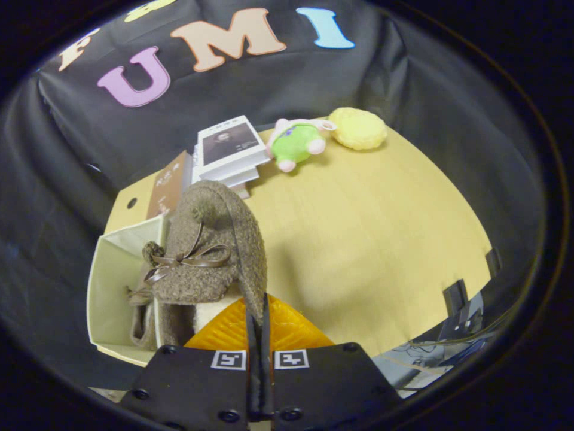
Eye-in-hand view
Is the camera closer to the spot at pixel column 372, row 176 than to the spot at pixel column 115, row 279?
no
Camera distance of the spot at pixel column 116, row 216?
~22.8 inches
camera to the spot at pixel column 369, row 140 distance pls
~18.5 inches
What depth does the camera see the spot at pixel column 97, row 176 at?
~24.4 inches
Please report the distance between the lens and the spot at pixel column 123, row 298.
~10.8 inches
